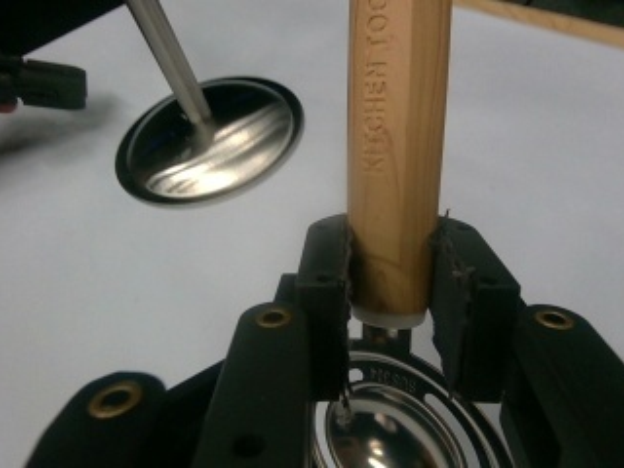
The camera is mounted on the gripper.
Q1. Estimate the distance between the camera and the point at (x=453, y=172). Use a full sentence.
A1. The z-distance from the camera to the point at (x=453, y=172) is 0.264 meters.

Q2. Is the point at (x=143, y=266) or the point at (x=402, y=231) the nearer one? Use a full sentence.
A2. Of the point at (x=143, y=266) and the point at (x=402, y=231), the lower depth value goes to the point at (x=402, y=231).

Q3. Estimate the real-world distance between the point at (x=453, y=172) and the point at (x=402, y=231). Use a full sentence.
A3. The distance separating the point at (x=453, y=172) and the point at (x=402, y=231) is roughly 0.189 meters.

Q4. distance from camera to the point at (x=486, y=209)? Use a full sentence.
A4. From the lens, the point at (x=486, y=209) is about 0.243 meters away.

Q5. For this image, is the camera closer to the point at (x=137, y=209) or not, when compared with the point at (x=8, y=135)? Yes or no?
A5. yes

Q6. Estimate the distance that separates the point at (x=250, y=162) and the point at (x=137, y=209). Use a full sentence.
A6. The distance separating the point at (x=250, y=162) and the point at (x=137, y=209) is roughly 0.084 meters.

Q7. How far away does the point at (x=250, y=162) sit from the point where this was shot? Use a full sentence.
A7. The camera is separated from the point at (x=250, y=162) by 0.301 meters.

